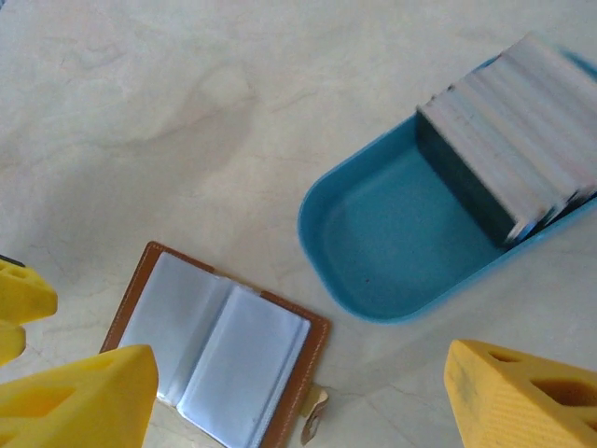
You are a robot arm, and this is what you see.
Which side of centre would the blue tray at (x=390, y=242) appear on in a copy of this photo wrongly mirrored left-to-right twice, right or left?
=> right
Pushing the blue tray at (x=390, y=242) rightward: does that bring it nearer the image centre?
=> no
